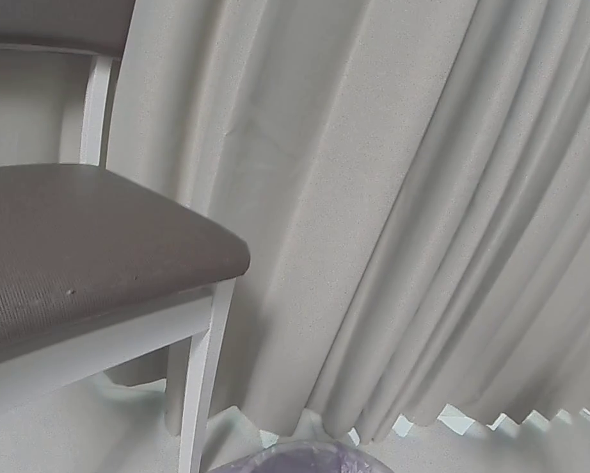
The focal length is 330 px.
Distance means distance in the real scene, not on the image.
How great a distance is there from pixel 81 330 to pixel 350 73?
0.445 metres

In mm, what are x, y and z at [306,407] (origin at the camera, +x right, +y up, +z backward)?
(23, -387, -689)

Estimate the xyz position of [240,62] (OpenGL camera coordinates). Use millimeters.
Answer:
(-60, 195, -364)

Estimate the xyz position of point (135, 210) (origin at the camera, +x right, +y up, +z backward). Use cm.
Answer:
(-16.4, 3.2, -33.4)

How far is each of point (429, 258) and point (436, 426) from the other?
585 mm

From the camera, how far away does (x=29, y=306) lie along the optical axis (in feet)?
0.519

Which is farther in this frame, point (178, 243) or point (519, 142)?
point (519, 142)

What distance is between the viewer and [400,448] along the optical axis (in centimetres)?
66.4

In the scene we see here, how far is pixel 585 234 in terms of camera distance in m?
0.624

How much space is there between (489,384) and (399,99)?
0.760 metres

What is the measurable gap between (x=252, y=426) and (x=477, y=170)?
2.076ft

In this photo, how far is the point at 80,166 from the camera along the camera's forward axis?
453mm

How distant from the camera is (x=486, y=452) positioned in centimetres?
70.9

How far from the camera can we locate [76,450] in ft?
1.443

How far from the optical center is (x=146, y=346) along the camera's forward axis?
26.9 centimetres

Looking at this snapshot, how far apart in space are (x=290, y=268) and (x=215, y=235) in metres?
0.230

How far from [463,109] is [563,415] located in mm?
1354

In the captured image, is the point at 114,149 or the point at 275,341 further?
the point at 275,341

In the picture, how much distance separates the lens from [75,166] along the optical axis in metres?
0.453

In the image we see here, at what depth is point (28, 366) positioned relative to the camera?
17.3 cm

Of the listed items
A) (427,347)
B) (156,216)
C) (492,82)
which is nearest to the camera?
(156,216)

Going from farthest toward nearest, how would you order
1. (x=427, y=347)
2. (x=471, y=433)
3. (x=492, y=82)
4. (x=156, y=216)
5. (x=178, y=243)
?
(x=471, y=433) > (x=427, y=347) > (x=492, y=82) > (x=156, y=216) > (x=178, y=243)
